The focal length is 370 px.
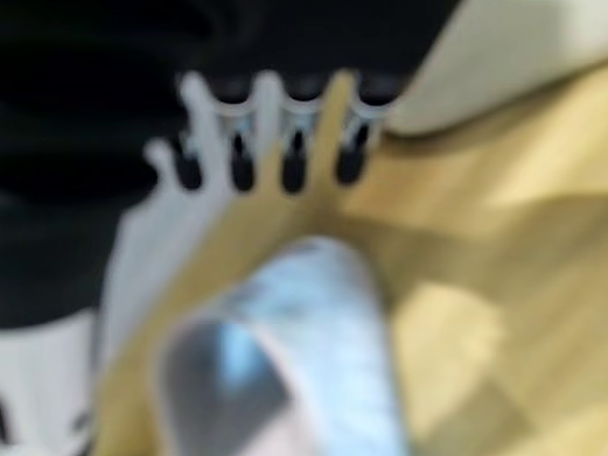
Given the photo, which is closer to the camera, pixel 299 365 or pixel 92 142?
pixel 92 142

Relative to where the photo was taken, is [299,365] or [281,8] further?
[299,365]

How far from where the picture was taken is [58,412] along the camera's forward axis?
0.287 ft

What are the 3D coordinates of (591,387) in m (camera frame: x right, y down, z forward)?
(0.089, 0.050, 0.120)

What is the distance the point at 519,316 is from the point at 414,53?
115 millimetres

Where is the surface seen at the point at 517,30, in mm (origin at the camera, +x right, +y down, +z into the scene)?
(98, -91, 185)

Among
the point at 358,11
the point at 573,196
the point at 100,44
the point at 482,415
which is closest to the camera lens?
the point at 100,44

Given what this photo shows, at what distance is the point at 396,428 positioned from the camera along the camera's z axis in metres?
0.14

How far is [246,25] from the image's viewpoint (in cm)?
6.7

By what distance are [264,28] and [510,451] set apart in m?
0.14

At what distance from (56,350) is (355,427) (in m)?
0.10

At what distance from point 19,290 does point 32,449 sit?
0.203 feet

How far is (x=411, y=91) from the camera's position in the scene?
0.22 m

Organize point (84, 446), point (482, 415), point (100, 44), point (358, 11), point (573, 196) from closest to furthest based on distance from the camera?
point (100, 44) < point (358, 11) < point (84, 446) < point (482, 415) < point (573, 196)

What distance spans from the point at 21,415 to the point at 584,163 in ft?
0.73

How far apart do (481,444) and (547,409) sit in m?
0.02

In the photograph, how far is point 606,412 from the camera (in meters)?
0.11

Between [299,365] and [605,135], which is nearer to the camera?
[299,365]

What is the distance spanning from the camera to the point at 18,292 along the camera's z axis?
0.06 meters

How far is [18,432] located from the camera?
0.09 meters

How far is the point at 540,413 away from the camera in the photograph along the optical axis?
12.3 centimetres

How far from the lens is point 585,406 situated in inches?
4.60

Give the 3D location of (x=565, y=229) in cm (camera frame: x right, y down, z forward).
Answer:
(10.9, 0.1, 16.3)
